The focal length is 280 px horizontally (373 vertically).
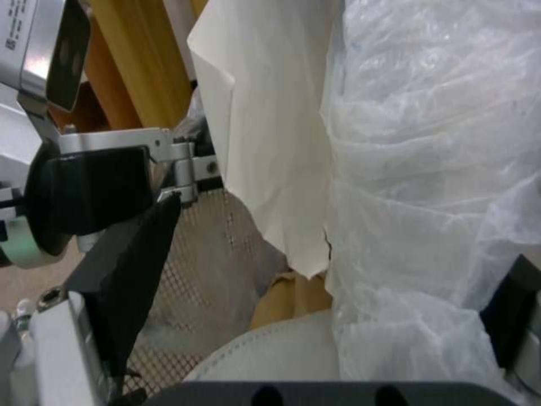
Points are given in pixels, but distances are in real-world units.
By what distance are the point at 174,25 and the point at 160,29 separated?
0.168 meters

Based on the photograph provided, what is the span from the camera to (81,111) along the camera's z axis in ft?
4.754

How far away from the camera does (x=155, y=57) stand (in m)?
1.365

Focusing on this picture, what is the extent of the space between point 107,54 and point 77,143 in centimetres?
139.5

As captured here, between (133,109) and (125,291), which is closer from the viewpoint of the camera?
(125,291)

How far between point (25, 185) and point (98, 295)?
81 mm

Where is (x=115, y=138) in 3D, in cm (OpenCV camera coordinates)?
(-7.0, -2.2, 12.3)

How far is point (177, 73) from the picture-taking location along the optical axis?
150.6cm

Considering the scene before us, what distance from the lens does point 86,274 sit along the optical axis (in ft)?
0.241

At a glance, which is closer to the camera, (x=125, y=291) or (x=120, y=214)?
(x=125, y=291)

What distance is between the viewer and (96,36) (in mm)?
1196

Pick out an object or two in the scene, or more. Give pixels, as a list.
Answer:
- wad [439,185]
- mesh wall [226,242]

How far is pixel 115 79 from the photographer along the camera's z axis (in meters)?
1.279

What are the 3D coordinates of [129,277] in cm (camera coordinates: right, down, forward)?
(-4.2, 1.6, 8.0)

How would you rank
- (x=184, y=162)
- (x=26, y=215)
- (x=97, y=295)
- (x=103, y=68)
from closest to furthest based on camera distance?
(x=97, y=295), (x=26, y=215), (x=184, y=162), (x=103, y=68)

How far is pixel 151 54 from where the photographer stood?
1342mm

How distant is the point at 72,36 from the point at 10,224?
0.236 feet

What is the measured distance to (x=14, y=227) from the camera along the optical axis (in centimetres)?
11.5
